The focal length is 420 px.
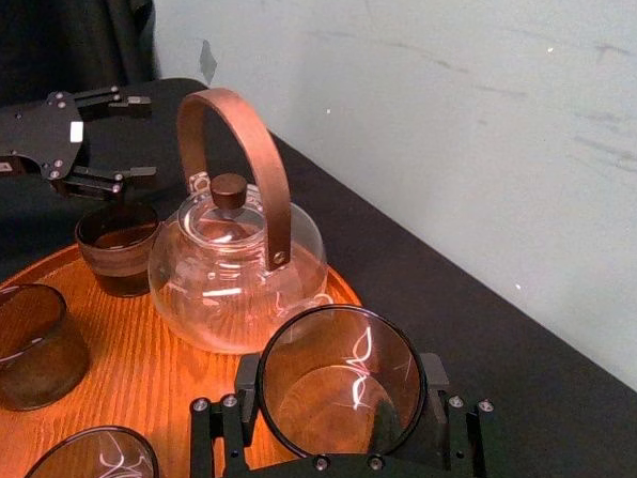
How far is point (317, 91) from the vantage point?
0.53 m

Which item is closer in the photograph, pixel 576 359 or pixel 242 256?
pixel 242 256

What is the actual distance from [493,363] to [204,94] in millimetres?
299

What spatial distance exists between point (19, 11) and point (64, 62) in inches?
4.54

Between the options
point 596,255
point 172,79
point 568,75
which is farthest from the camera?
point 172,79

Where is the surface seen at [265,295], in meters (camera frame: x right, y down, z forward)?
(-0.037, 0.040, 0.298)

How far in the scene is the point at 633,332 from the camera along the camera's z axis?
1.039ft

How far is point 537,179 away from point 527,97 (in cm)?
6.5

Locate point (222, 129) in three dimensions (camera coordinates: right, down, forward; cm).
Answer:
(-14.9, -17.0, 65.7)

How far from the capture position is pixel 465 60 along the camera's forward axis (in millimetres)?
353

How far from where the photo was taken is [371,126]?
475 millimetres

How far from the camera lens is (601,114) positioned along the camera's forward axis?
28.5cm

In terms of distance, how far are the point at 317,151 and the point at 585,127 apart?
0.34 meters

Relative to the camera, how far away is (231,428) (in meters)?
0.15

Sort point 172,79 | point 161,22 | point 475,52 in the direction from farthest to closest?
1. point 161,22
2. point 172,79
3. point 475,52

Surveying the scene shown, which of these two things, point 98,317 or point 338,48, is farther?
point 338,48

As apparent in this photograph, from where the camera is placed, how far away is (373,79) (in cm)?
44.9

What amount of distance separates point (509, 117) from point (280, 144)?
14.27 inches

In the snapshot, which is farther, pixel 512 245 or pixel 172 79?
pixel 172 79

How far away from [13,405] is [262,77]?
513 millimetres

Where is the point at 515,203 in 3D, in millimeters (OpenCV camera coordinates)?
(171, -31, 361)

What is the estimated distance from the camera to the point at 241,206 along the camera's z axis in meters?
0.31

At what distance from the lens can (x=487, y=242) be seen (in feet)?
1.31
